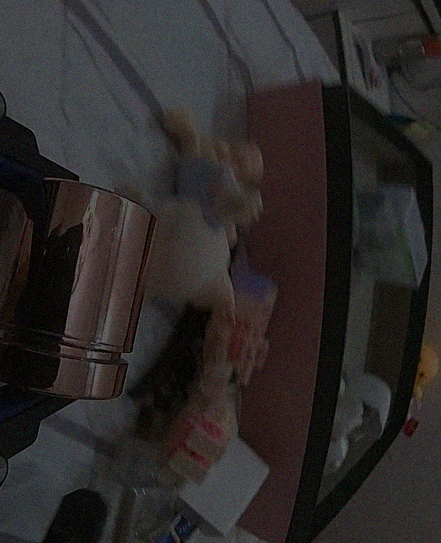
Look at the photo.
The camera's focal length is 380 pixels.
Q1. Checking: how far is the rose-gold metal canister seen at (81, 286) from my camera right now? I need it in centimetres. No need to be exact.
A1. approximately 9cm

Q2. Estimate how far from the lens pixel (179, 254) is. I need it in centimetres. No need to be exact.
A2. approximately 14cm

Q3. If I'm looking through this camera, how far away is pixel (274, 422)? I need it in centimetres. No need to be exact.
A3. approximately 21cm

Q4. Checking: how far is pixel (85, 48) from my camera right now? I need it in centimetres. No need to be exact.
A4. approximately 12cm

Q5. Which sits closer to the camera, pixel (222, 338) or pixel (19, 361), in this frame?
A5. pixel (19, 361)

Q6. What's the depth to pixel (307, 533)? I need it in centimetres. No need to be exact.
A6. approximately 20cm

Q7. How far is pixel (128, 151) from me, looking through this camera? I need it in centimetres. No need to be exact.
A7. approximately 14cm

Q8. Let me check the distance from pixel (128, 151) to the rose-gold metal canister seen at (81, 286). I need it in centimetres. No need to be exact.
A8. approximately 8cm

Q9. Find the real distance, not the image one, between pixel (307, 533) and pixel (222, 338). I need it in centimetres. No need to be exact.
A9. approximately 16cm

